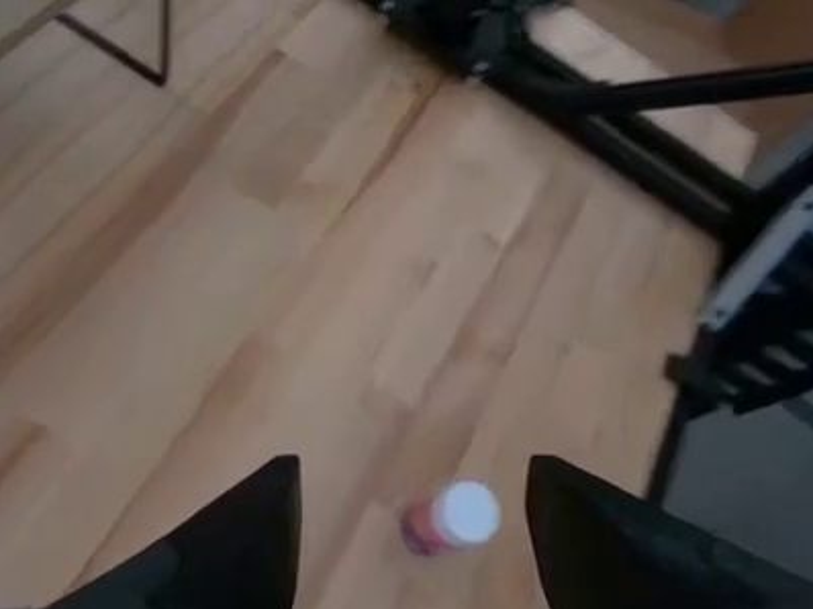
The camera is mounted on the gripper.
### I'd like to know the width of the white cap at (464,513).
4 cm

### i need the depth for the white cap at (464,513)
41 cm

